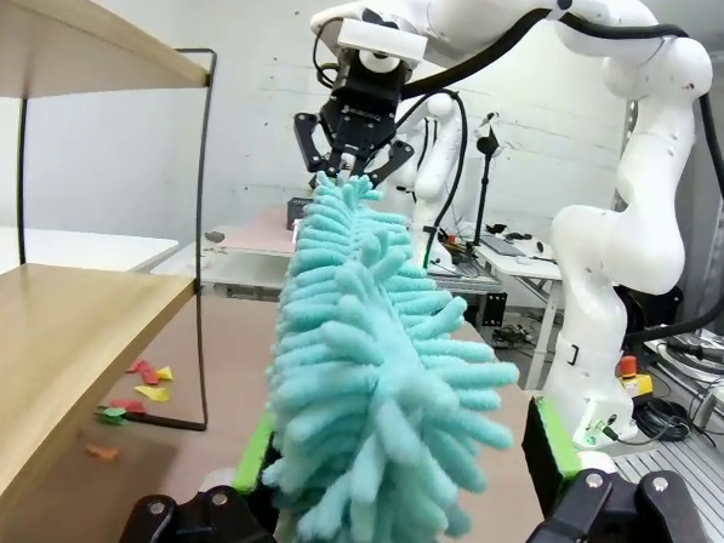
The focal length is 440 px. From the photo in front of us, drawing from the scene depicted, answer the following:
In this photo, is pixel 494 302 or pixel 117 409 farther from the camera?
pixel 494 302

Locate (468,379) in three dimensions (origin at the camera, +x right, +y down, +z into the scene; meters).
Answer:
(0.030, 0.030, 0.118)

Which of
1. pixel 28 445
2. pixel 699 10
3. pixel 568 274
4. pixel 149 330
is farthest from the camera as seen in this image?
pixel 699 10

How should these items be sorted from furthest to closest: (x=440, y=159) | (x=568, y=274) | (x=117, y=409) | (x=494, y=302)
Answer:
(x=494, y=302) > (x=440, y=159) > (x=568, y=274) > (x=117, y=409)

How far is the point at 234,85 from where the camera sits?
3.079 m

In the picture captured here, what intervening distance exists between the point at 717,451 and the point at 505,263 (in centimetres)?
143.5

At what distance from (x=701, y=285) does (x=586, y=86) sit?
192.2 cm

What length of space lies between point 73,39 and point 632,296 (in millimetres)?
2536

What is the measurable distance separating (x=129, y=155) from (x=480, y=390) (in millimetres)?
2714

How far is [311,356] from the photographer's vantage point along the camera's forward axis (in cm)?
11.7

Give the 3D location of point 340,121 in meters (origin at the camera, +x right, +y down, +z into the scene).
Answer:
(-0.023, -0.153, 0.431)

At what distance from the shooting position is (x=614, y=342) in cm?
62.3

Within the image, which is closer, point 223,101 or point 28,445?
point 28,445

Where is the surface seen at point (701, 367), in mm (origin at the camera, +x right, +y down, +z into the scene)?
(742, 207, 740)

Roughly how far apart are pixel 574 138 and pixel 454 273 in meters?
2.383

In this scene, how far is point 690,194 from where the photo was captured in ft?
8.949

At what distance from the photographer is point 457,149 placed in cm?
170.5

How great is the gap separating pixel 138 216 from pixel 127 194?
0.223 m

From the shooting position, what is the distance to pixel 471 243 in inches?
90.36

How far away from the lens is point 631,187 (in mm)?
580

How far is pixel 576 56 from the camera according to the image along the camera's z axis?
10.350ft

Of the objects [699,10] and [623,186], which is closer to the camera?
[623,186]

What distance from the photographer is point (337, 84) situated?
424 mm
